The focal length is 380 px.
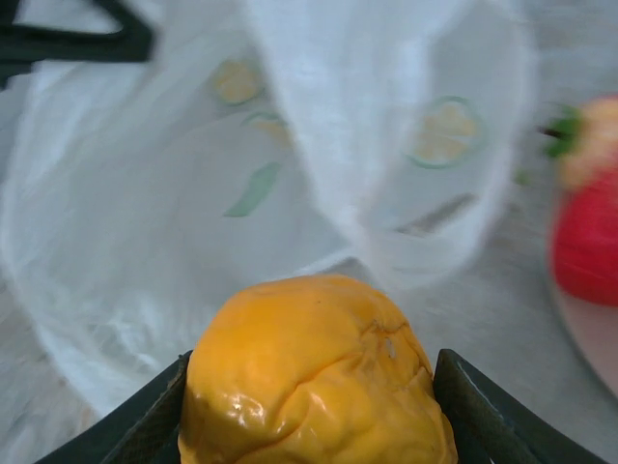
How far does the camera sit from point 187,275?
0.968ft

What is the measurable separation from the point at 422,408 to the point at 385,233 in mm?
197

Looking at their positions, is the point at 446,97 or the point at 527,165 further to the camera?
the point at 446,97

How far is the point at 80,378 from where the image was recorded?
29.4cm

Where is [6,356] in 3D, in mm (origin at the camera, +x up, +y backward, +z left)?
(-112, -338, 277)

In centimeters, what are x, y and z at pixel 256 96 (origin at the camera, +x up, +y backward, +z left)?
(12.8, -35.4, 5.3)

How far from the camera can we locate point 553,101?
10.83 inches

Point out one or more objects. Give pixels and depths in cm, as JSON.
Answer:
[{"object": "plate", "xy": [591, 353], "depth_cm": 18.2}]

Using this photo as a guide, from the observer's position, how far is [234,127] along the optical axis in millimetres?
348

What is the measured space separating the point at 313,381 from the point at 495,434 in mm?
31

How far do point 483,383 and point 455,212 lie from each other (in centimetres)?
20.2

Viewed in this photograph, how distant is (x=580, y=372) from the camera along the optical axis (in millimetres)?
185

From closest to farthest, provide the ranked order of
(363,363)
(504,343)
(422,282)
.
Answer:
(363,363) → (504,343) → (422,282)

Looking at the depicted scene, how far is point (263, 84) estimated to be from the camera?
0.358 metres

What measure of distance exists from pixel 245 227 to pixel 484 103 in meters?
0.213

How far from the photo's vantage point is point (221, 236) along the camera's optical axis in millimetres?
305

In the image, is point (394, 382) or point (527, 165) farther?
point (527, 165)

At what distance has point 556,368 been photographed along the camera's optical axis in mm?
189
